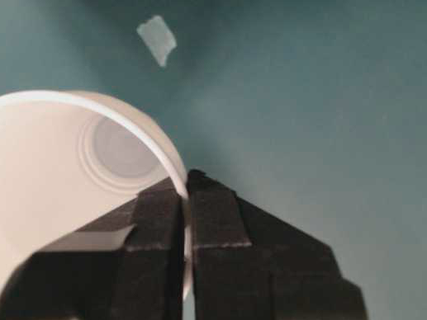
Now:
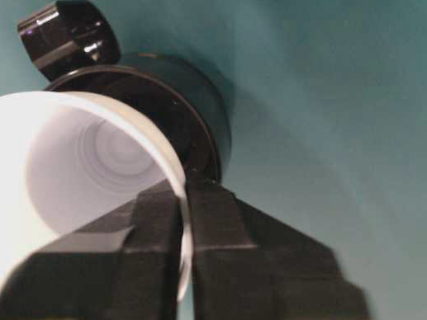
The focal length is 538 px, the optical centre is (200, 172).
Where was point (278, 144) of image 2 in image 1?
out of view
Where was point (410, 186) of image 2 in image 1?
out of view
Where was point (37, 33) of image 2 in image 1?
out of view
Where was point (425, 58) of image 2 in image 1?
out of view
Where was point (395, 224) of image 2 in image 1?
out of view
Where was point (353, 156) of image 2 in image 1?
out of view
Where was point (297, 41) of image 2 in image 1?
out of view
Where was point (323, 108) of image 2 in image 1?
out of view
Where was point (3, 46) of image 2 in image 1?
out of view
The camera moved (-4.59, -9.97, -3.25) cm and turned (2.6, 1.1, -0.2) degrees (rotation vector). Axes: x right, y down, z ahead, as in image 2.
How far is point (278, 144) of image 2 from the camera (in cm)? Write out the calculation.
Same point in image 1: out of view, so can't triangulate
Depth ≈ 24.8 cm
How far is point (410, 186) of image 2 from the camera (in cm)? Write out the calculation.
Same point in image 1: out of view, so can't triangulate
Depth ≈ 24.4 cm
